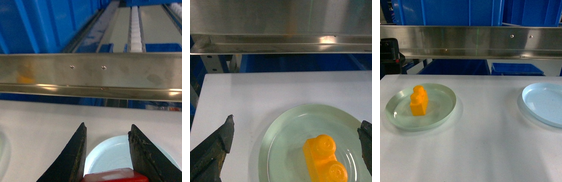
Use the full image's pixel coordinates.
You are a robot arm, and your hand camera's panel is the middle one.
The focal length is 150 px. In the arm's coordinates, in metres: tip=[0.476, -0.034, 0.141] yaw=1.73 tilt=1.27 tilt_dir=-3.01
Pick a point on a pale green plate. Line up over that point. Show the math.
Pale green plate: pixel (282, 144)
Spot straight below the gripper: (283, 180)
Offset right in the picture ~ 0.000 m
Offset up in the picture ~ 0.048 m
Picture right, in the arm's axes = (cos(yaw), sin(yaw)) = (cos(1.73), sin(1.73)) = (-0.159, 0.987)
Picture up, in the arm's axes = (-sin(yaw), cos(yaw)) = (-0.987, -0.159)
Move = offset right * picture right + offset up * picture up = 0.000 * (-0.159, 0.987) + 0.048 * (-0.987, -0.159) = (-0.047, -0.008) m
Target = tip + move = (0.476, -0.034) + (-0.047, -0.008) = (0.429, -0.042) m
Length of the move = sqrt((-0.047)**2 + (-0.008)**2) = 0.048 m
Lined up before moving (within 0.02 m)? 0.048 >= 0.02, so no
